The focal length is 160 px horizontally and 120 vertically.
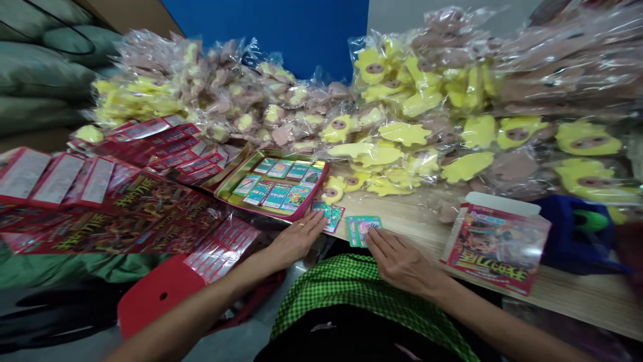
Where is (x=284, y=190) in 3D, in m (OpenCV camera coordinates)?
(-0.090, 0.032, 0.441)

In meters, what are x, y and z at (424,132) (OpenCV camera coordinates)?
(0.238, -0.142, 0.346)

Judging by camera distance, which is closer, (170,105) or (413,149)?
(413,149)

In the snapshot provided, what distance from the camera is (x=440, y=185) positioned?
1.247 feet

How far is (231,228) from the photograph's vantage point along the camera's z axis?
53.7 cm

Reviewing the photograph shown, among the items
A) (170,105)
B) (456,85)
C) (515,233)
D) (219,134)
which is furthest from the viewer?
(170,105)

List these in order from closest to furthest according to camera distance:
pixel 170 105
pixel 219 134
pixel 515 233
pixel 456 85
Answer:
pixel 515 233 → pixel 456 85 → pixel 219 134 → pixel 170 105

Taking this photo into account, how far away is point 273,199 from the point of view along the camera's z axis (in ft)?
1.40

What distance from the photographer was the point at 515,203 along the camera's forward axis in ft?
0.98

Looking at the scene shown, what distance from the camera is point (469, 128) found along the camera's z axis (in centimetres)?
36.1

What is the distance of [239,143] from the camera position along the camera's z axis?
0.56 meters

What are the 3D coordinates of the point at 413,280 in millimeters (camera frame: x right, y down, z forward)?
(149, 202, 243)

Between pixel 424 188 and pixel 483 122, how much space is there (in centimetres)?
22.9

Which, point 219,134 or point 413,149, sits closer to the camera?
point 413,149

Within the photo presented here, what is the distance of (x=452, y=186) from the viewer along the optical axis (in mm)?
377

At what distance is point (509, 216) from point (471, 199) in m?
0.06

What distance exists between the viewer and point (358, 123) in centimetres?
40.7

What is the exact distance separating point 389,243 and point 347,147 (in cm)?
28.5

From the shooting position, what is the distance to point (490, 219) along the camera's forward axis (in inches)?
11.11

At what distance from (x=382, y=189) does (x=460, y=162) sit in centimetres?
17.9

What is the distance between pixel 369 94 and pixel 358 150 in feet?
0.62

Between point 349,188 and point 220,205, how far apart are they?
41.7 cm
